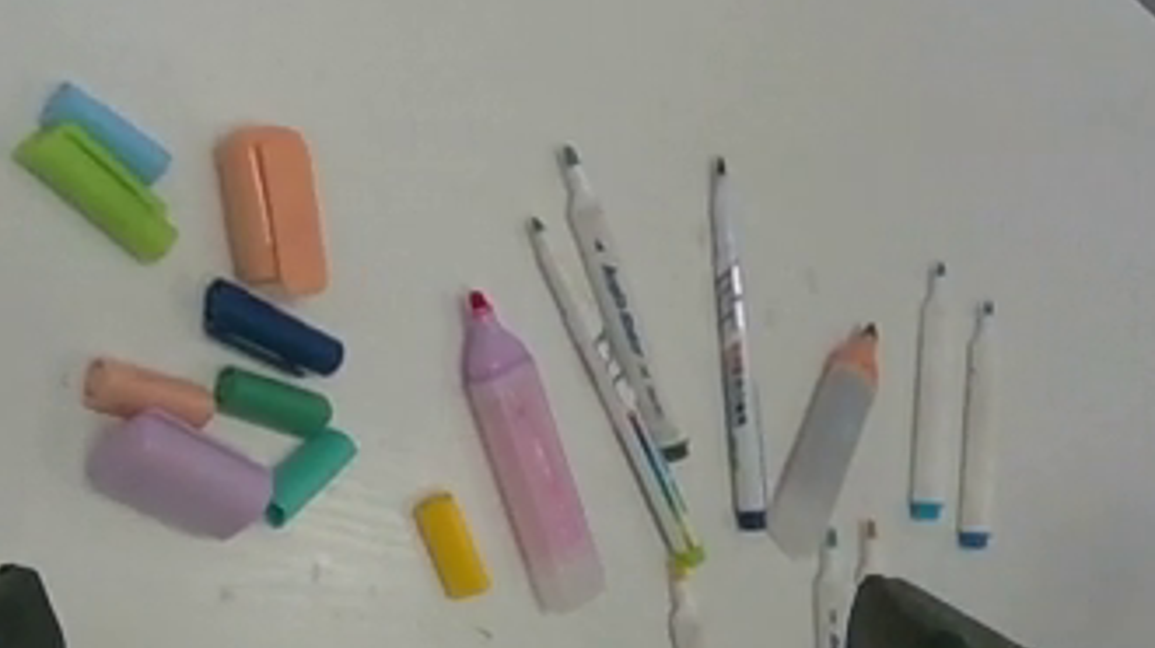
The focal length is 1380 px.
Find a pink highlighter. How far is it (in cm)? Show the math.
Location: (509, 397)
Opposite edges: (473, 296), (577, 608)
Apparent size = √((577 - 473)² + (608 - 296)²) = 329 px
True size ≈ 10.2 cm
Distance from the camera = focal length · true size / apparent size = 1380 · 10.2 / 329 = 42.8 cm
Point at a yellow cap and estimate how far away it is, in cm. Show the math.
Location: (446, 530)
Opposite edges: (430, 494), (472, 598)
Apparent size = √((472 - 430)² + (598 - 494)²) = 112 px
True size ≈ 3.3 cm
Distance from the camera = focal length · true size / apparent size = 1380 · 3.3 / 112 = 40.7 cm
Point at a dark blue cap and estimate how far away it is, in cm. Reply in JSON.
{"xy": [243, 320], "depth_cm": 35.4}
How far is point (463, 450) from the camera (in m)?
0.41
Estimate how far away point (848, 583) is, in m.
0.54
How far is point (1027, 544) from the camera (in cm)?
64.1
